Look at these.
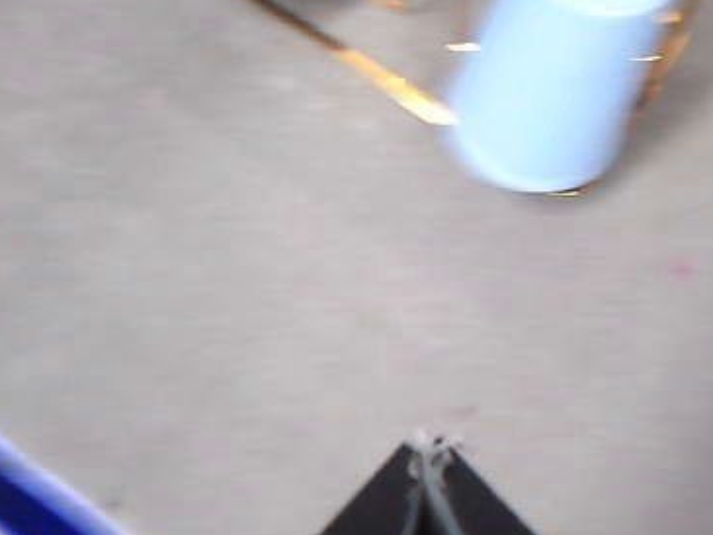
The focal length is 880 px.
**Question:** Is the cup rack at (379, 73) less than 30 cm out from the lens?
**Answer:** no

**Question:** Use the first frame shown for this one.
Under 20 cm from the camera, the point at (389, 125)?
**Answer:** no

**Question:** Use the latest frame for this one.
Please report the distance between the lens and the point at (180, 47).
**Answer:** 47.0 cm

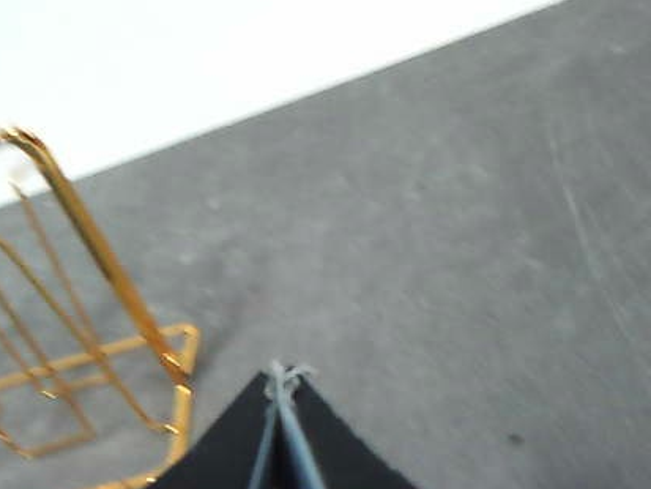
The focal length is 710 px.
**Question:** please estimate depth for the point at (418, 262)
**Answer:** 43.6 cm

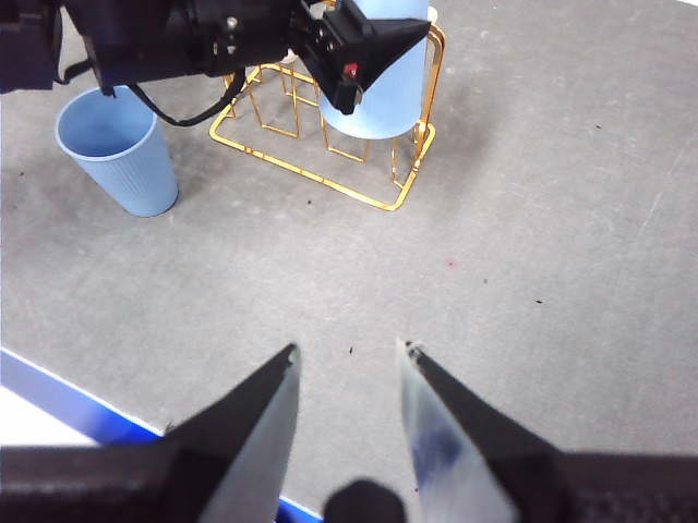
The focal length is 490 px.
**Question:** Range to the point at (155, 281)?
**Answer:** 46.2 cm

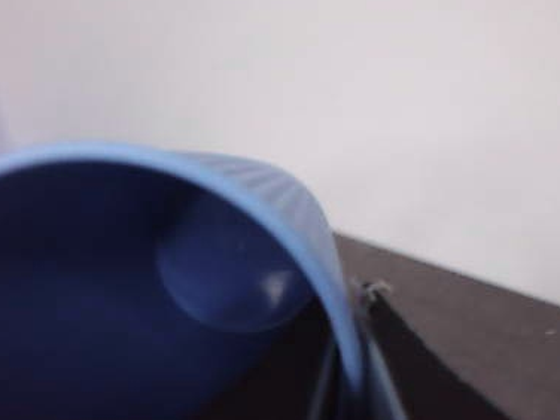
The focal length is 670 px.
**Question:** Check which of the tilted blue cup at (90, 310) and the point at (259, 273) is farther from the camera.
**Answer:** the point at (259, 273)

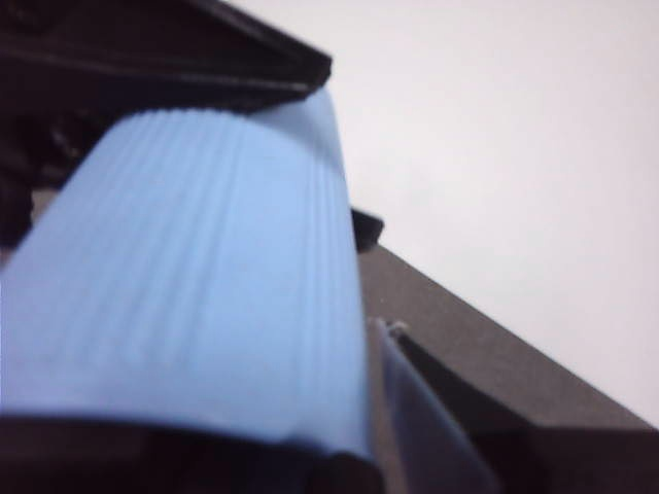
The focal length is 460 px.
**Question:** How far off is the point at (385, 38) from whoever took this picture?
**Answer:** 72.3 cm

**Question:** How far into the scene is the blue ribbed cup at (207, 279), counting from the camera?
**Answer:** 6.8 cm

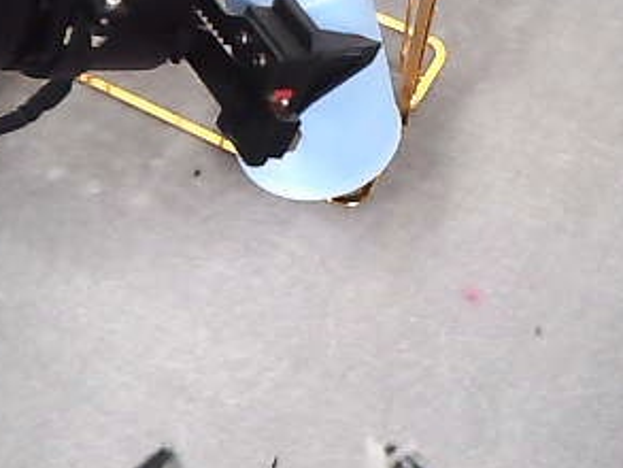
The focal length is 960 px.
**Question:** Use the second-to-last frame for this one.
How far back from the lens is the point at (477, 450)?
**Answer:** 7.3 cm

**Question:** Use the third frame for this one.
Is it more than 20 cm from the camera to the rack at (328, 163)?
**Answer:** yes

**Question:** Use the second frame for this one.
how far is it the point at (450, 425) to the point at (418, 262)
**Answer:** 13.3 cm

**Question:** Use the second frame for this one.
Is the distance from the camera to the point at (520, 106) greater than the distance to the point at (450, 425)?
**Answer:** yes

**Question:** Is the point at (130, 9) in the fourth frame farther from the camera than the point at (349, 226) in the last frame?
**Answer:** yes

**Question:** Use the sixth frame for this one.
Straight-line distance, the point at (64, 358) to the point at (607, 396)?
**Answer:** 26.2 cm

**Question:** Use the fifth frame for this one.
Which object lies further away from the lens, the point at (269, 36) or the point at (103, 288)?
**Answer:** the point at (269, 36)

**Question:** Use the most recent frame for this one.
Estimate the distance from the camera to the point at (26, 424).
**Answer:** 43.7 cm

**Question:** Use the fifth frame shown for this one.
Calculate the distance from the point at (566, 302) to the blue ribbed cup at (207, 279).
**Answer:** 83.1 cm

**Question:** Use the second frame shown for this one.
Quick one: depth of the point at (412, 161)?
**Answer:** 54.9 cm

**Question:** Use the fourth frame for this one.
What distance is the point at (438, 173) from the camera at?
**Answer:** 84.9 cm

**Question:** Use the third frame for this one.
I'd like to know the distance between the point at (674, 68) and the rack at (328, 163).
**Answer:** 45.6 cm

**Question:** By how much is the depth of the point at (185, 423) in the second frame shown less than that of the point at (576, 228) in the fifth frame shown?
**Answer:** 35.3 cm

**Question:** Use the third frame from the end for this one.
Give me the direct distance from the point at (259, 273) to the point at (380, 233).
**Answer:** 75.8 cm

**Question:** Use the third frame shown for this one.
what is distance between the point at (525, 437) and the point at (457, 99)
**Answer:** 54.8 cm

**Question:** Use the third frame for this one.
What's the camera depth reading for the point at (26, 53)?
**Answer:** 26.0 cm

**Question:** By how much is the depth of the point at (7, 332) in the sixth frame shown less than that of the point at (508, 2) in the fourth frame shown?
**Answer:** 23.9 cm

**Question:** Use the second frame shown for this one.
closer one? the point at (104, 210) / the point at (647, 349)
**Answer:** the point at (647, 349)

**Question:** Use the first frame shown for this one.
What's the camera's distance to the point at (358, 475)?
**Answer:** 40.1 cm

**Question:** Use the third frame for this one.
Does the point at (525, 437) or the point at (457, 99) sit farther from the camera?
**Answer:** the point at (457, 99)

